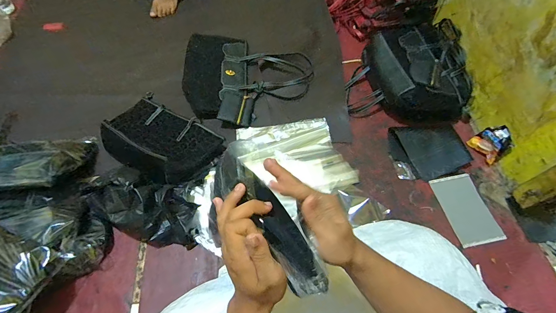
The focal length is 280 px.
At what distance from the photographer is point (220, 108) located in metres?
0.97

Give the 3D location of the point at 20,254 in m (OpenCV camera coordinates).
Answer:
(-0.572, 0.218, 0.622)

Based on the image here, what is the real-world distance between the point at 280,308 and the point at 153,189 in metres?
0.43

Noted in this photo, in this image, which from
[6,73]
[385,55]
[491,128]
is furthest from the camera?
[6,73]

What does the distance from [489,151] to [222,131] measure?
2.884 ft

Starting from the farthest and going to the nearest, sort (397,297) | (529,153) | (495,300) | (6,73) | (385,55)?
(6,73) → (385,55) → (529,153) → (495,300) → (397,297)

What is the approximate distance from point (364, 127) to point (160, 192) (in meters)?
0.68

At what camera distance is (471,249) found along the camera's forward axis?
788 mm

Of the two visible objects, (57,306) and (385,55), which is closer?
(57,306)

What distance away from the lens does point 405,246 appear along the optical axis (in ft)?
1.88

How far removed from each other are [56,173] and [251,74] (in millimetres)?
710

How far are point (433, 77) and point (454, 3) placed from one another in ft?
1.18

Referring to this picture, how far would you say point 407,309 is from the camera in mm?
356

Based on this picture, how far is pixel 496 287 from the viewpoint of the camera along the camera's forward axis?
2.429 ft

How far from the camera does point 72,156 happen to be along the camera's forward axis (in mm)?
841

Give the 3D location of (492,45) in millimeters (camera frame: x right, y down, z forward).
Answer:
(702, -365, 915)

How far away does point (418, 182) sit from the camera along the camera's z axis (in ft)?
2.87

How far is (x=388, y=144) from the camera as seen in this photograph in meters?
0.93

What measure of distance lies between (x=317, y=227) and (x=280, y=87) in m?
0.80

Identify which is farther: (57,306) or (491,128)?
(491,128)

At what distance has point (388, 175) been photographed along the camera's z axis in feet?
2.92

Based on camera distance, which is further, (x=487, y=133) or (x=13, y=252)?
(x=487, y=133)

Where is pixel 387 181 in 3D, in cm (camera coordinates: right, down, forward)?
(34.5, 7.9, 88.2)
